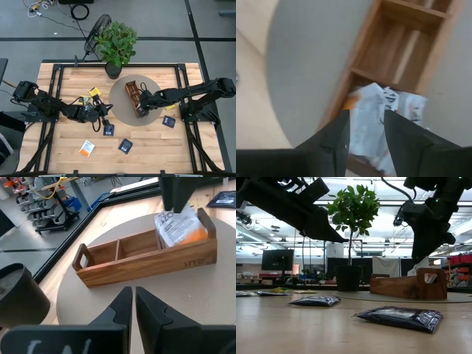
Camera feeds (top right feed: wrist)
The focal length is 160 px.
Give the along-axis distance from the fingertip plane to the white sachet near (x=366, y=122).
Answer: 0.019 metres
